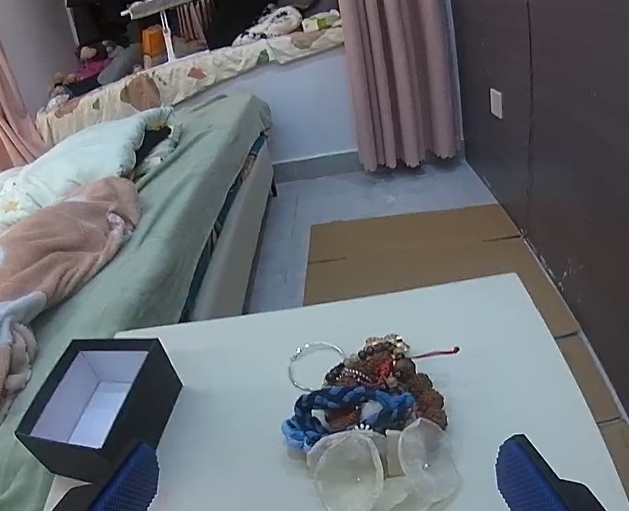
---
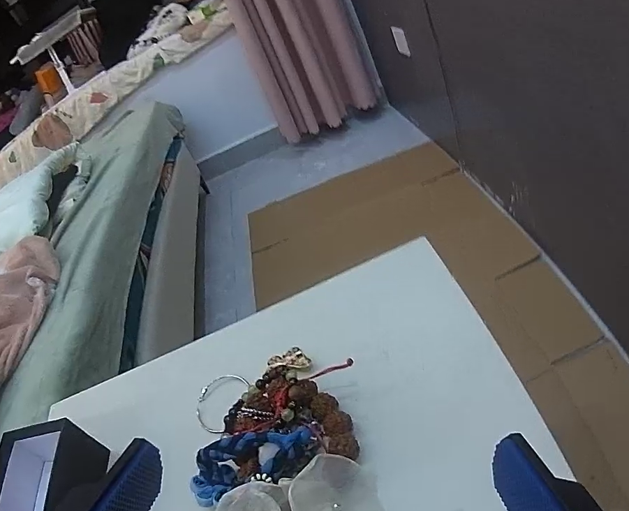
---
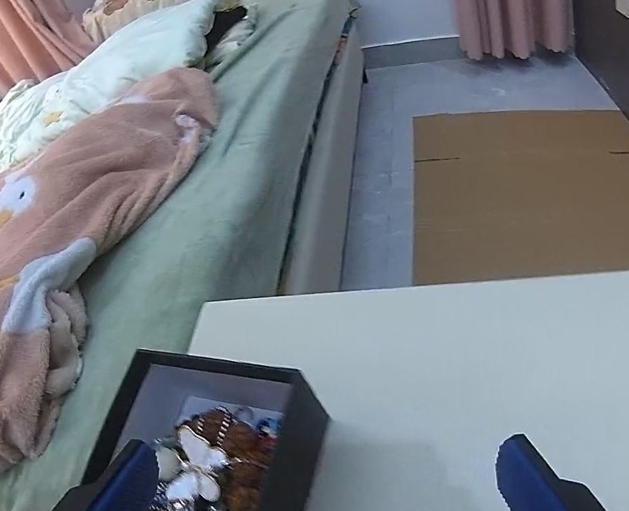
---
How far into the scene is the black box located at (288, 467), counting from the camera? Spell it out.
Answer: eighteen centimetres
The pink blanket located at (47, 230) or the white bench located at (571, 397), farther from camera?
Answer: the pink blanket
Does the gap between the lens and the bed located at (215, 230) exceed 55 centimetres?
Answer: nope
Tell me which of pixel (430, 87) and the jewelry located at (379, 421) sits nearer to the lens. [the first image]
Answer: the jewelry located at (379, 421)
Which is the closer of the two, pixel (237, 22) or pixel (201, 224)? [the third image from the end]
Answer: pixel (201, 224)
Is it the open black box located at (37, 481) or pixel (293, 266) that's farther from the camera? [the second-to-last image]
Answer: pixel (293, 266)
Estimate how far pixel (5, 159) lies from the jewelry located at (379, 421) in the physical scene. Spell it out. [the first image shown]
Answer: two hundred thirty centimetres
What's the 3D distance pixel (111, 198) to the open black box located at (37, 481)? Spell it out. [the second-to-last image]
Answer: sixty-eight centimetres
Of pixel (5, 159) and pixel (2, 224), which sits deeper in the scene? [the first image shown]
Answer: pixel (5, 159)
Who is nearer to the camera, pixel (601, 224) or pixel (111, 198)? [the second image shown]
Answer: pixel (601, 224)
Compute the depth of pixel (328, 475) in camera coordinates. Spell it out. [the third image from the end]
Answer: twenty-five centimetres
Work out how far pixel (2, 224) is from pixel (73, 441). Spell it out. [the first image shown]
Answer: eighty-one centimetres
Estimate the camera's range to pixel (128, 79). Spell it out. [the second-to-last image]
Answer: one hundred fifty-four centimetres
